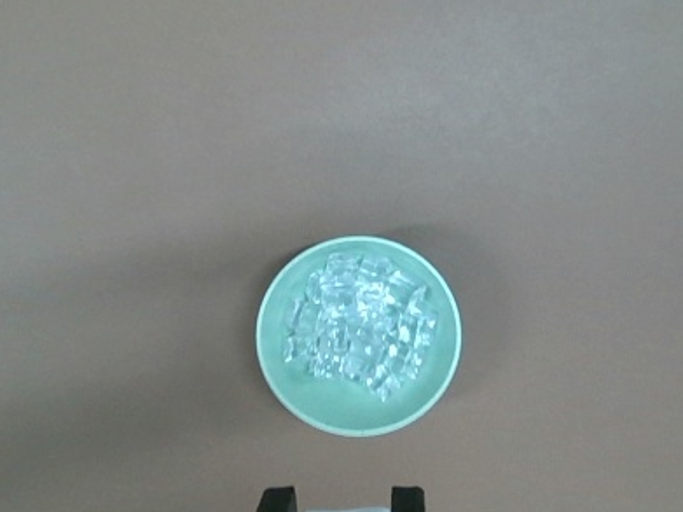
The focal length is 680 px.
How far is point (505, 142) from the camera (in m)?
0.476
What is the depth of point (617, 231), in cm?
48.9
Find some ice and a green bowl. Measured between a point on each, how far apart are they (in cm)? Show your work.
Ice: at (357, 334), depth: about 46.9 cm
Green bowl: at (275, 364), depth: about 45.6 cm
Gap across the image: about 5.8 cm
Depth gap = 46.9 - 45.6 = 1.3 cm
Distance = sqrt(gap across the image^2 + depth gap^2) = sqrt(5.8^2 + 1.3^2) = 5.9 cm
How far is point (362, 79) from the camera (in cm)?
46.6
